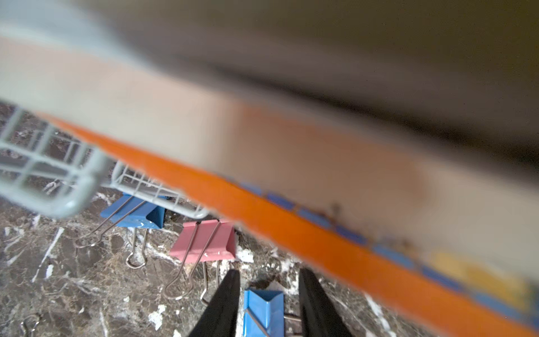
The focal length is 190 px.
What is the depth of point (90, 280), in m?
0.192
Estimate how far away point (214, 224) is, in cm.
17.8
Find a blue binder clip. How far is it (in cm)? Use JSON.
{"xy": [263, 309], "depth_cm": 15.3}
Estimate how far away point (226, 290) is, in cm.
7.5
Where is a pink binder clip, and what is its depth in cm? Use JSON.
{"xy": [203, 242], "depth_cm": 16.2}
